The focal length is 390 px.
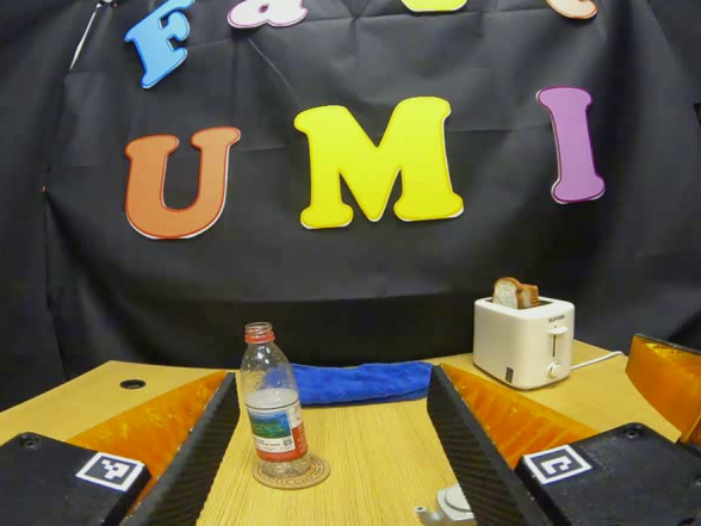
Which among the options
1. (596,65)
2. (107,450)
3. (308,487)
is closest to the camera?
(107,450)

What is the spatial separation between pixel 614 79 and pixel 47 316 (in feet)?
5.004

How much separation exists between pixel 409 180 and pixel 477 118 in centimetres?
21.7

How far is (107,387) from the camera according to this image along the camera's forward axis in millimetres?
578

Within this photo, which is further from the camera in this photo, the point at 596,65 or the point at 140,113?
the point at 140,113

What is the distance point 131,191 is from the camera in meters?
0.754

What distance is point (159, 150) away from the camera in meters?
0.765

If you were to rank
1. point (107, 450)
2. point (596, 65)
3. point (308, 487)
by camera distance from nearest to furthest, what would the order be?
point (107, 450)
point (308, 487)
point (596, 65)

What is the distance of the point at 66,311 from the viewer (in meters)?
0.732

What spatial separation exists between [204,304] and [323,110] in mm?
524

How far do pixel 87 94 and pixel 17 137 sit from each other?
0.836ft

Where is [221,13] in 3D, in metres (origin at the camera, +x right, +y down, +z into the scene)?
(-0.353, -0.759, 0.782)

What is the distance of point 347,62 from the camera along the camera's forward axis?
744mm

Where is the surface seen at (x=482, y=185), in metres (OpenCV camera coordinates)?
(0.264, -0.169, 0.713)

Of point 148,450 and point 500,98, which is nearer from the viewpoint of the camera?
point 148,450

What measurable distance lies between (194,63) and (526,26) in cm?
84.6

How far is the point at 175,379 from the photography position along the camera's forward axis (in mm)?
660

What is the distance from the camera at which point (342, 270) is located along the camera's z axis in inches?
28.58

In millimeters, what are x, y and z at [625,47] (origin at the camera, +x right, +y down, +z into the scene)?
(709, -578, 618)

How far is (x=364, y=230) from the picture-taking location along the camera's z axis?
72.8cm

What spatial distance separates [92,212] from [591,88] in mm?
1234

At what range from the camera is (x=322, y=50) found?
74.9 cm
